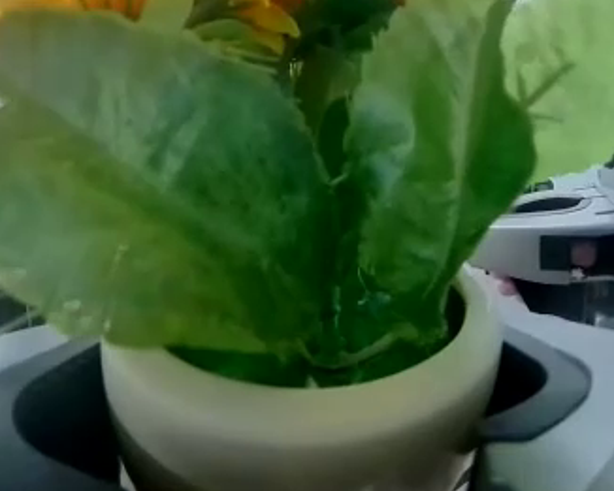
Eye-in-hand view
**What's the distance from my viewpoint to the cream pot @ (302,416) (metres)?**
0.060 m

**Length of the straight line joining the cream pot @ (302,416) and the point at (304,64) (metres)?**
0.080 m

**depth from camera for the point at (454,189)
Measure in metres.**
0.066 m

**Estimate how far from the lens the point at (381,237) is. Measure in metres.**
0.072 m

**Along the viewing direction, how far away is the point at (405,315) (metres)?**
0.081 m

**What's the distance from my viewpoint to the point at (219,345) (metres)?**
0.073 m

